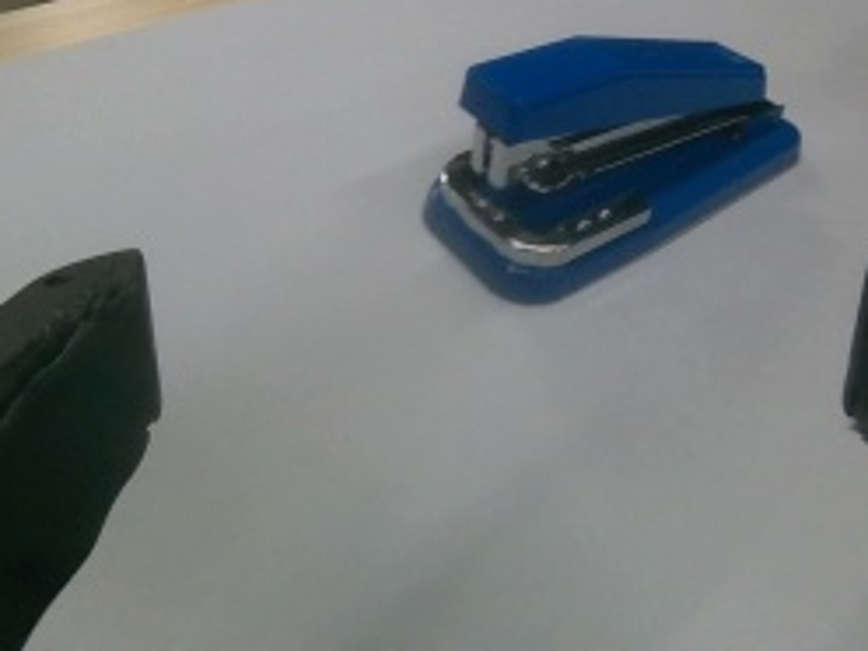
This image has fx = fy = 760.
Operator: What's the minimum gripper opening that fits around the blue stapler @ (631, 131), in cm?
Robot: About 6.9 cm
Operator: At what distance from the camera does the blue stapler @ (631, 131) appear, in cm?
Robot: About 23.3 cm
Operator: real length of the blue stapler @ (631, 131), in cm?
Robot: About 11.8 cm
